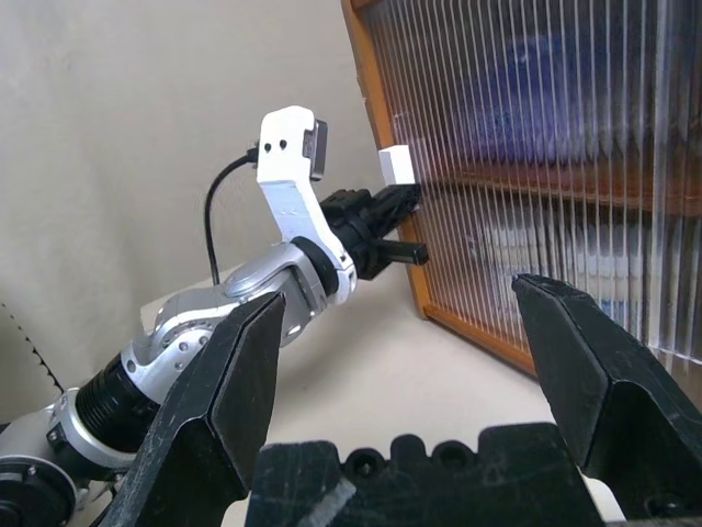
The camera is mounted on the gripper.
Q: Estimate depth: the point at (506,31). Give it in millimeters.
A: Depth: 218mm.
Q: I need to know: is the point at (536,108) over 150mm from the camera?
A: Yes
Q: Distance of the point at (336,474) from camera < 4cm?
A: No
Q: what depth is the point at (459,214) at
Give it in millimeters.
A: Approximately 311mm.
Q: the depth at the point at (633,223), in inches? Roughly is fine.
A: I'd say 8in.
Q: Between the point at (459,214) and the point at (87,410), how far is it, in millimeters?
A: Best guess: 267mm.
